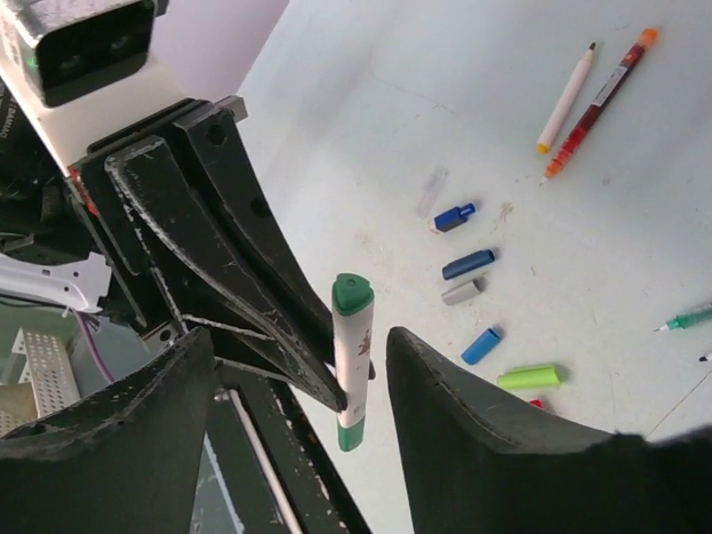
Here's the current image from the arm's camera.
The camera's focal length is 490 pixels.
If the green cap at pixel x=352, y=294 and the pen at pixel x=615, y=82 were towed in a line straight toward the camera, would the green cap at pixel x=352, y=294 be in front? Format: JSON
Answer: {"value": "yes"}
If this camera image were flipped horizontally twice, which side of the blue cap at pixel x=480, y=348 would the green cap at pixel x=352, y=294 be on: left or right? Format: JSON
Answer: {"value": "left"}
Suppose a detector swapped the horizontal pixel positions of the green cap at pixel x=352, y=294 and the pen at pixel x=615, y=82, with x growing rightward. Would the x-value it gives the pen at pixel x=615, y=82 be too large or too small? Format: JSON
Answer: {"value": "too small"}
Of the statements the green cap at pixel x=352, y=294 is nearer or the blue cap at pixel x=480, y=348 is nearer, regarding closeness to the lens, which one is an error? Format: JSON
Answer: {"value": "the blue cap is nearer"}
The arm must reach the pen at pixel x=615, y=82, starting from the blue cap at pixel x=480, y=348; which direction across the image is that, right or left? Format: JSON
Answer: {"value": "right"}
